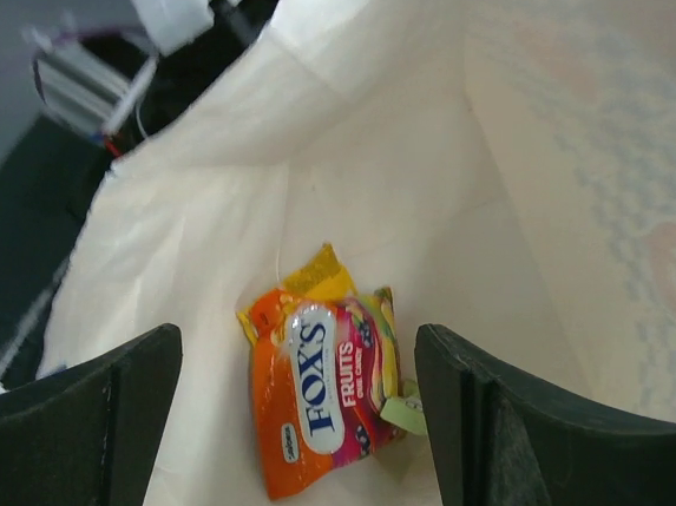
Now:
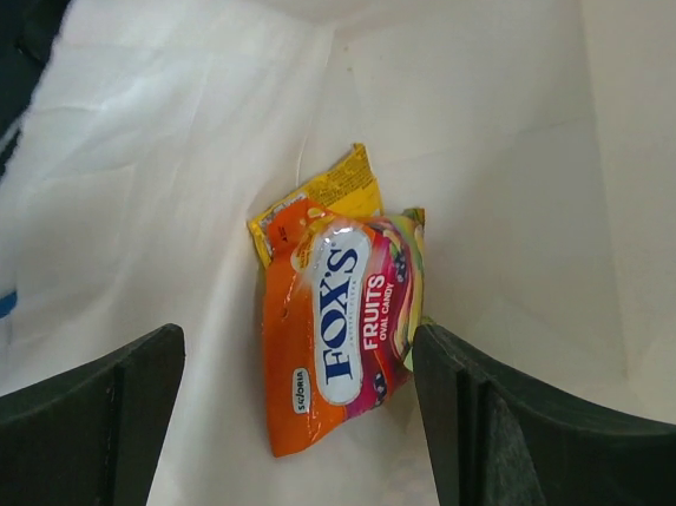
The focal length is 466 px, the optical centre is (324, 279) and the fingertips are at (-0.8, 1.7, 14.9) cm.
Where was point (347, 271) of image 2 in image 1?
[319, 342]
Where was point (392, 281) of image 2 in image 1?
[360, 346]
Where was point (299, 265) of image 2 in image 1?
[277, 341]
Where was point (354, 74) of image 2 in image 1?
[317, 192]
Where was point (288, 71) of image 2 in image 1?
[252, 200]
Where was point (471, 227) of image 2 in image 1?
[432, 296]
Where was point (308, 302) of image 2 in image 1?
[288, 369]
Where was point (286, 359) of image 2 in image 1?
[273, 417]
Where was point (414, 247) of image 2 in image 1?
[380, 318]
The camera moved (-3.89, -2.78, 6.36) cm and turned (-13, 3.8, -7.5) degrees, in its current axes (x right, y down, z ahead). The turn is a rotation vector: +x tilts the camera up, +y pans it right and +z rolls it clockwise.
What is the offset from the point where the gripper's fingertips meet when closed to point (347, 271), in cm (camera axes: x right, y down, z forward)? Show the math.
In image 1: (319, 342)
Lens distortion: small
Without the rotation = (319, 342) rotated by (13, -3.8, 7.5) degrees = (287, 233)
Parallax in x = 287 − 347 = -60 px
Pixels from centre = 287 − 324 = -37 px
Depth = (focal length × move right − pixels from centre × move ahead) ÷ parallax = (466 × (-3.89) − (-37) × 6.36) ÷ (-60) = (-1812.74 − (-235.32)) ÷ (-60) = -1577.42 ÷ (-60) = 26.3 cm
Right of the camera = (x − centre x) × depth ÷ focal length = (347 − 324) × 26.3 ÷ 466 = 1.3 cm
Down from the camera = (y − centre y) × depth ÷ focal length = (271 − 279) × 26.3 ÷ 466 = -0.5 cm
Offset = (right, down, depth) − fingertips = (1.3, -0.5, 26.3) − (-0.8, 1.7, 14.9) = (2.1, -2.2, 11.4) cm
Between the fingers? no
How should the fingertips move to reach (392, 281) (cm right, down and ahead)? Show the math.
In image 1: (360, 346)
Lens distortion: small
Without the rotation = (360, 346) rotated by (13, -3.8, 7.5) degrees = (327, 242)
Parallax in x = 327 − 392 = -65 px
Pixels from centre = 327 − 324 = 3 px
Depth = (focal length × move right − pixels from centre × move ahead) ÷ parallax = (466 × (-3.89) − 3 × 6.36) ÷ (-65) = (-1812.74 − 19.08) ÷ (-65) = -1831.82 ÷ (-65) = 28.2 cm
Right of the camera = (x − centre x) × depth ÷ focal length = (392 − 324) × 28.2 ÷ 466 = 4.1 cm
Down from the camera = (y − centre y) × depth ÷ focal length = (281 − 279) × 28.2 ÷ 466 = 0.1 cm
Offset = (right, down, depth) − fingertips = (4.1, 0.1, 28.2) − (-0.8, 1.7, 14.9) = (4.9, -1.6, 13.3) cm
Between the fingers? no
